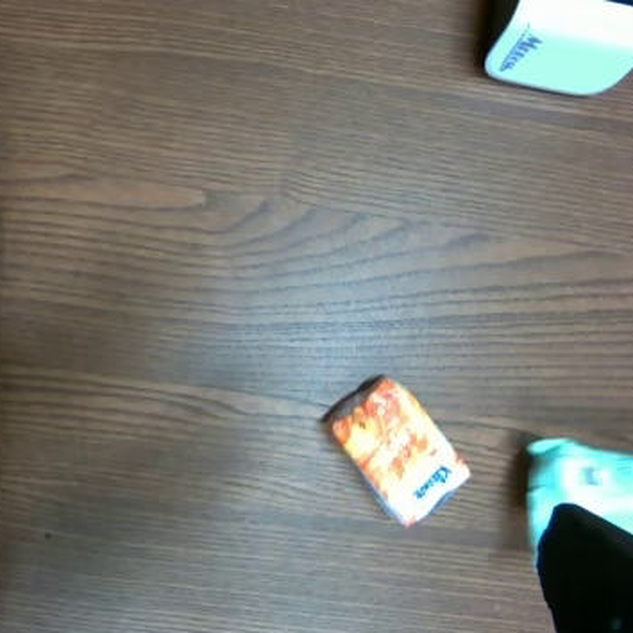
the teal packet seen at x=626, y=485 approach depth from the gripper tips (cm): 19
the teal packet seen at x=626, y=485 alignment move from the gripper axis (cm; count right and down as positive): [+21, +16]
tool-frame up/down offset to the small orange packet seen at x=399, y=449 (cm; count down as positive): +14
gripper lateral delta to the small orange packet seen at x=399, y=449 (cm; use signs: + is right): +8
